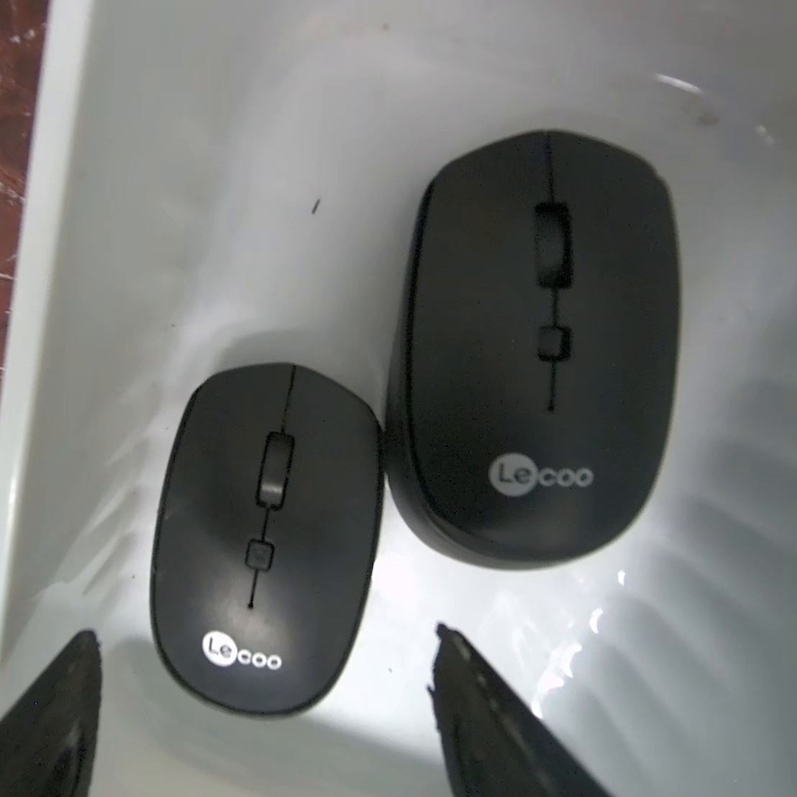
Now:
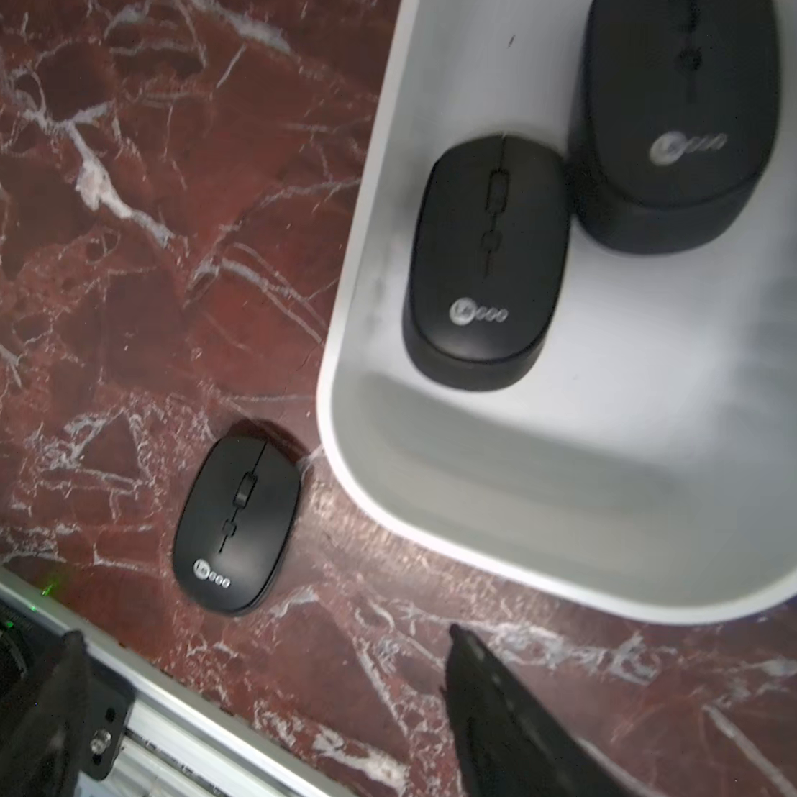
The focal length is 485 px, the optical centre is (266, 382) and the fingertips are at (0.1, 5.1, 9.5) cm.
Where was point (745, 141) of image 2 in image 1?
[618, 475]
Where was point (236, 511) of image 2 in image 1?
out of view
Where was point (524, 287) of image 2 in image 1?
[303, 635]
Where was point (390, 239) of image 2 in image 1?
[138, 480]
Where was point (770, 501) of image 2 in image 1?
out of view
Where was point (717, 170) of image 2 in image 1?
[578, 517]
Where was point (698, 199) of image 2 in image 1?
[552, 548]
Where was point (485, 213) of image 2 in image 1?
[254, 506]
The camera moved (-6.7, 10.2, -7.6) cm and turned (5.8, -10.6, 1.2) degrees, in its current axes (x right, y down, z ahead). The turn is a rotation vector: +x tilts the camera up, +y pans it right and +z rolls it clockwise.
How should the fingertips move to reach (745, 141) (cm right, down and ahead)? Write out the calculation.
In image 1: (618, 475)
Lens distortion: small
Without the rotation = (618, 475) rotated by (-5.8, 10.6, -1.2) degrees = (795, 539)
Shift in y = 539 - 141 = 398 px
Pixels from centre = 539 - 382 = 157 px
Depth = (focal length * move down - pixels from centre * move ahead) / shift = (485 * 10.2 - 157 * (-7.6)) / 398 = (4947 - (-1193.2)) / 398 = 6140.2 / 398 = 15.4 cm
Right of the camera ≈ 15.3 cm
Down from the camera ≈ -7.2 cm
Offset = (right, down, depth) - fingertips = (15.3, -7.2, 15.4) - (0.1, 5.1, 9.5) = (15.2, -12.3, 5.9) cm
Would the fingertips close on that exact spot? no
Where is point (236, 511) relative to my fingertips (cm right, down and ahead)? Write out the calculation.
In image 1: out of view, so can't triangulate
Estimated depth ≈ 24.4 cm
Right of the camera ≈ -1.5 cm
Down from the camera ≈ 6.1 cm
Offset = (right, down, depth) - fingertips = (-1.5, 6.1, 24.4) - (0.1, 5.1, 9.5) = (-1.6, 1.0, 14.9) cm
Would the fingertips close on that exact spot? no
